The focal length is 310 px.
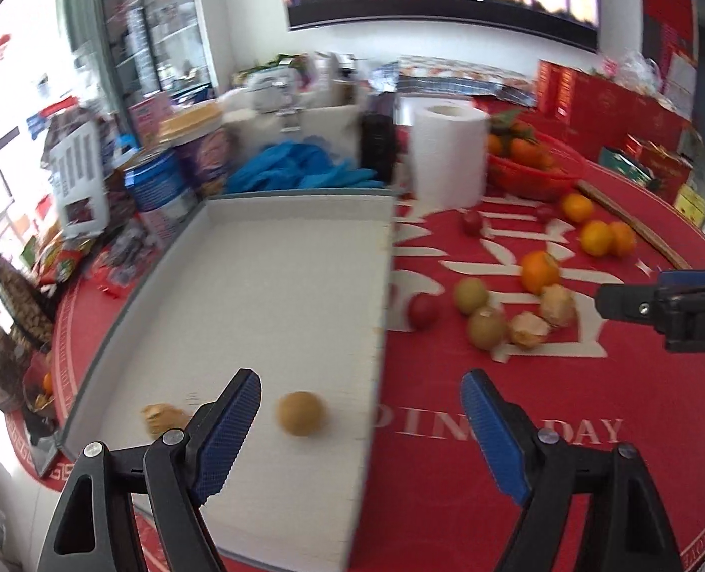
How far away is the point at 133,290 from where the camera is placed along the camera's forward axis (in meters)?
0.219

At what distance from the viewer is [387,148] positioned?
0.313m

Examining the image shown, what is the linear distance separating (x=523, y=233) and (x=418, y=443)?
22.7cm

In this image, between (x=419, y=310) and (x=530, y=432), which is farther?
(x=419, y=310)

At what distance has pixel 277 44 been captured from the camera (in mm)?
1485

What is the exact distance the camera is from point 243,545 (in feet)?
0.375

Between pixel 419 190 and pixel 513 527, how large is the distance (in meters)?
0.305

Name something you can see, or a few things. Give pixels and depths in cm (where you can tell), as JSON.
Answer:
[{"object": "tray", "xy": [286, 270], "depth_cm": 25.8}, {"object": "brown fruit", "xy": [301, 413], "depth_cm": 15.1}, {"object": "red desk", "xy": [618, 401]}]

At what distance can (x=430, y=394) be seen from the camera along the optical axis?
0.174 meters

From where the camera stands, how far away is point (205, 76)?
146.5cm

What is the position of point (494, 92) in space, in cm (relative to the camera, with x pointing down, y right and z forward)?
(-99.3, 71.2, 122.4)

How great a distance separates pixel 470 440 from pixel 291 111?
333mm

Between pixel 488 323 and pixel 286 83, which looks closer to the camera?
pixel 488 323

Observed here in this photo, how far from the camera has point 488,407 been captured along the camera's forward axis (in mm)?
85

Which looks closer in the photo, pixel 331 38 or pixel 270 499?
pixel 270 499

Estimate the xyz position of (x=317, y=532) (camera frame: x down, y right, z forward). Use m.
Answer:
(0.127, -0.019, 0.121)

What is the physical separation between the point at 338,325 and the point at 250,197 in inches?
6.91

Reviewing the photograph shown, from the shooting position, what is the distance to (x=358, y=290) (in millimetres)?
236
